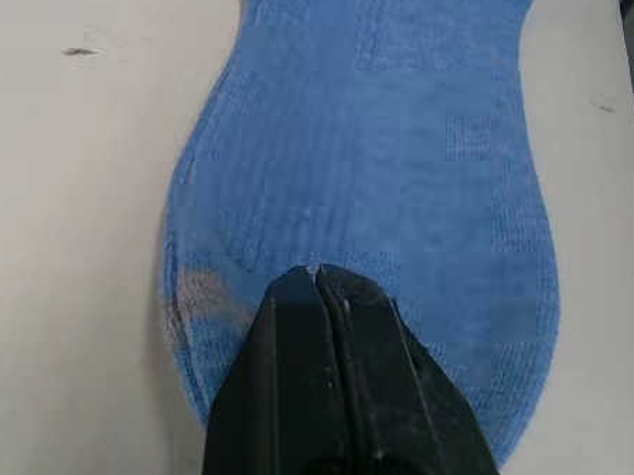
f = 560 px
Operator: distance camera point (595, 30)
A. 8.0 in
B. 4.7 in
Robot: A.
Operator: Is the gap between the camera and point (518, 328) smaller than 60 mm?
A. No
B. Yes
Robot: A.
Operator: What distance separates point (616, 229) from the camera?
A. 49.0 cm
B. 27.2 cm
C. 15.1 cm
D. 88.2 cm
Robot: C.
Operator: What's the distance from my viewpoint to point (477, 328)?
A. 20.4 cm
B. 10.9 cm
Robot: B.
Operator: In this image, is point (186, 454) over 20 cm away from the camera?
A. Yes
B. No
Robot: B.
